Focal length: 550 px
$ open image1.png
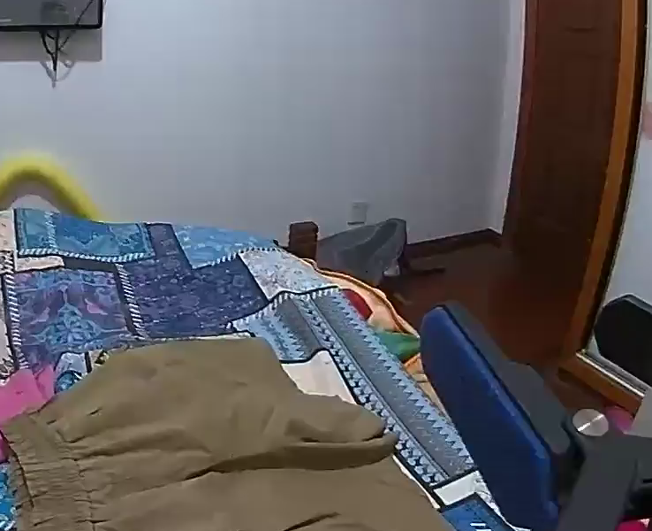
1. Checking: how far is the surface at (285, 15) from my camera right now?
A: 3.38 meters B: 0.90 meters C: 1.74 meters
C
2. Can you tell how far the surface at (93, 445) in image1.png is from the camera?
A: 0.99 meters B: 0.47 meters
B
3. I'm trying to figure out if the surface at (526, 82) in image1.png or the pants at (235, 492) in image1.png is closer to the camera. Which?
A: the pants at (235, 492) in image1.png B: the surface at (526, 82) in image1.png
A
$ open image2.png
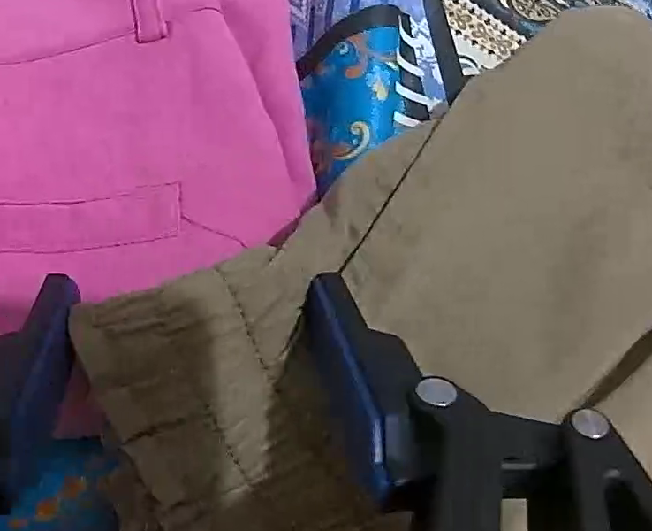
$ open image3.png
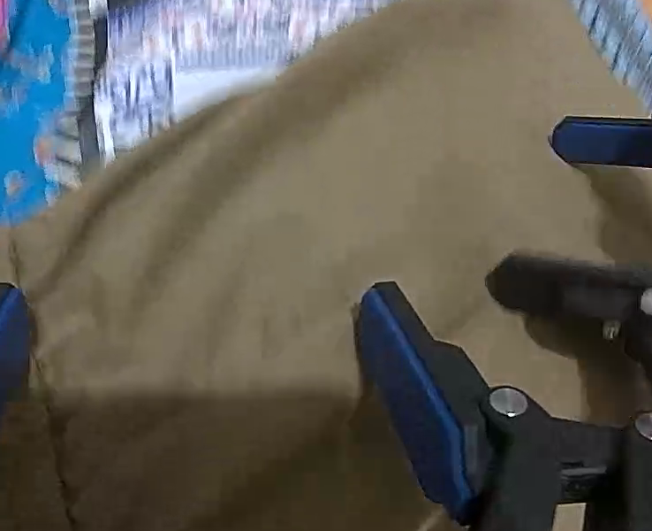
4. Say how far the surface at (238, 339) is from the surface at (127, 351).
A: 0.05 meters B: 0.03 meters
B
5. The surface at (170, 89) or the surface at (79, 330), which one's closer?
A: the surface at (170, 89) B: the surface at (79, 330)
B
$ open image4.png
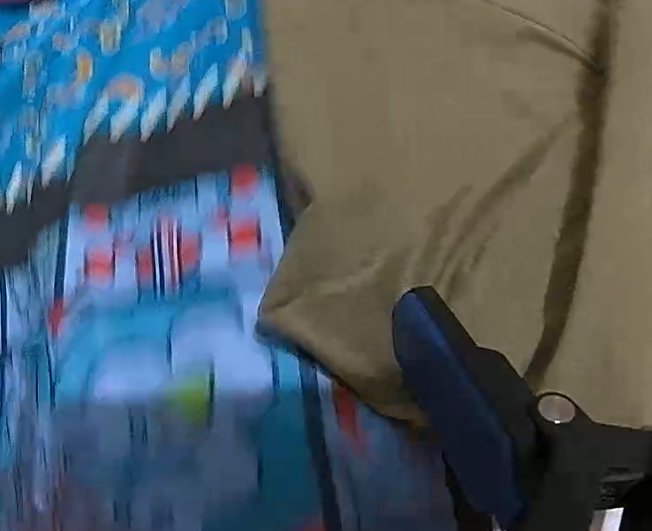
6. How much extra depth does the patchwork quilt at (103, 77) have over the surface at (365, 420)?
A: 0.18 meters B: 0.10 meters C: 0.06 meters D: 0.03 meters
C
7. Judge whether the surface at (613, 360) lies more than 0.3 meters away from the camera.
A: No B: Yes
A
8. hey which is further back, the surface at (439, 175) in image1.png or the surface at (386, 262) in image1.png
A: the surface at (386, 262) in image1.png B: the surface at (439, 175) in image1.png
B
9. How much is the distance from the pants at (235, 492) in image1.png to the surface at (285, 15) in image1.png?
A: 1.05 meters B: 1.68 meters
B
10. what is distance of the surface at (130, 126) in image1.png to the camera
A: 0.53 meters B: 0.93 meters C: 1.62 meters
C
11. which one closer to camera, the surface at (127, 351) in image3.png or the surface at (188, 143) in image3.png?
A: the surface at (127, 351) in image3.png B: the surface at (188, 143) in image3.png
A
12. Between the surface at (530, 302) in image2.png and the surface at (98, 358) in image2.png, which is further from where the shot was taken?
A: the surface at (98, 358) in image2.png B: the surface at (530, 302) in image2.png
B
